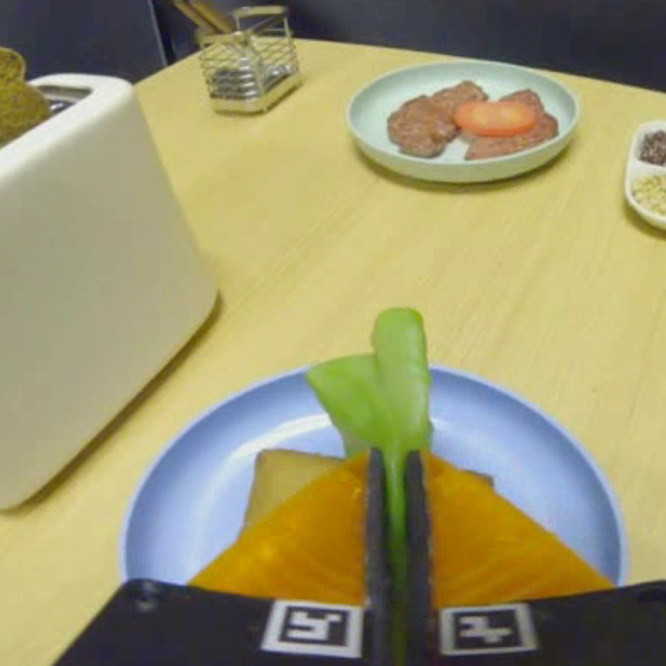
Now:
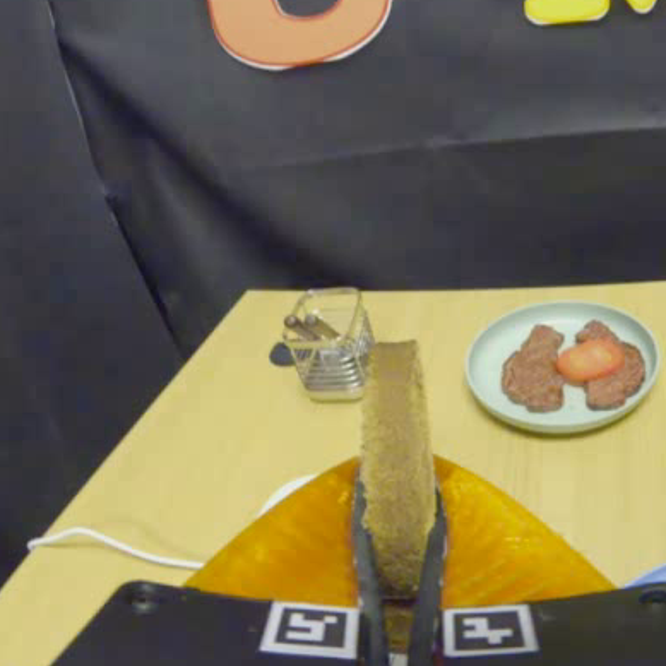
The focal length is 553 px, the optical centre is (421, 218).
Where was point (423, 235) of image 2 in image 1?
[412, 9]
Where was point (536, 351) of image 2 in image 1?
[446, 100]
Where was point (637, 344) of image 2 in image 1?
[559, 118]
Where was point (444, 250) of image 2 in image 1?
[429, 28]
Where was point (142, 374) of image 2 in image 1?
hidden
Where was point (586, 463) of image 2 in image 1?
[423, 217]
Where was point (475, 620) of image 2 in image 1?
on the gripper
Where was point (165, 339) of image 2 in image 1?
hidden
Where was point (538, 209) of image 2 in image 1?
out of view
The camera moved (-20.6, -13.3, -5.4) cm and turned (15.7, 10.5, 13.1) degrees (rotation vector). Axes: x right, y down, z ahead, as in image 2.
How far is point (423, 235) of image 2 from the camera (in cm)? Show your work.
Same point in image 1: (412, 9)
Lens distortion: too large to triangulate
Depth by eye: about 81.8 cm
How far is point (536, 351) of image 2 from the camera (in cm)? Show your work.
Same point in image 1: (446, 100)
Lens distortion: too large to triangulate
Depth by eye: about 55.8 cm
